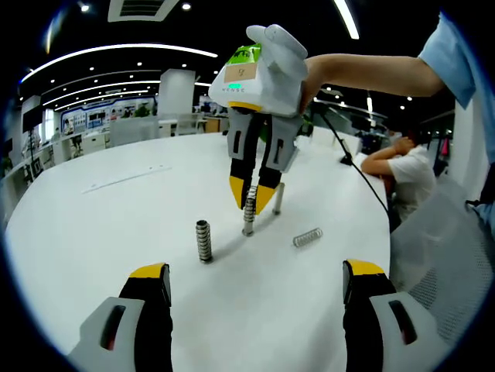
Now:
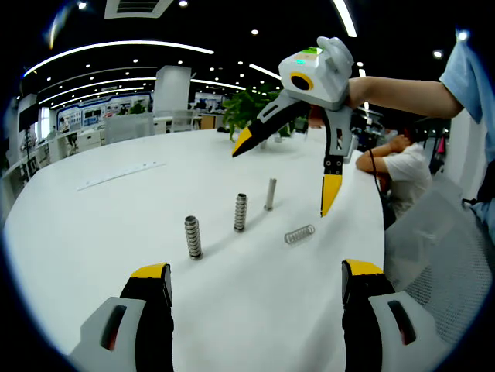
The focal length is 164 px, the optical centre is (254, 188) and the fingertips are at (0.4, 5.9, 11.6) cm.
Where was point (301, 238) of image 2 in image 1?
[309, 242]
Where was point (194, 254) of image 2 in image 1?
[204, 258]
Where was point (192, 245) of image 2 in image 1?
[203, 249]
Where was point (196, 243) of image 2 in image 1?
[206, 247]
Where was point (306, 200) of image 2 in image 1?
[314, 203]
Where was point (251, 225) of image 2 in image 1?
[260, 229]
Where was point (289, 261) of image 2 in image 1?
[296, 265]
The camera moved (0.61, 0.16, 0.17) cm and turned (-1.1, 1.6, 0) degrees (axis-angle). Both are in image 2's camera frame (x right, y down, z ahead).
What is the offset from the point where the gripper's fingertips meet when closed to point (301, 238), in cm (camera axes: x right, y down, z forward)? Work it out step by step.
Match in image 1: (309, 242)
Lens distortion: small
Without the rotation = (309, 242) rotated by (1.1, -1.6, 0) degrees = (304, 238)
Shift in x = 304 - 301 = 3 px, too small to triangulate
Depth by eye ≈ 23.4 cm
Right of the camera ≈ 7.2 cm
Down from the camera ≈ 7.7 cm
From the fingertips = (right, down, depth) - fingertips = (7.2, 7.7, 23.4) - (0.4, 5.9, 11.6) = (6.8, 1.8, 11.8) cm
Would closing now pinch that exact spot? no
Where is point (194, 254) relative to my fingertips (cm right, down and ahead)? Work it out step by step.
Match in image 1: (204, 258)
Lens distortion: too large to triangulate
Depth by eye ≈ 17.5 cm
Right of the camera ≈ -7.1 cm
Down from the camera ≈ 7.9 cm
From the fingertips = (right, down, depth) - fingertips = (-7.1, 7.9, 17.5) - (0.4, 5.9, 11.6) = (-7.5, 2.0, 5.9) cm
Would closing now pinch that exact spot? no
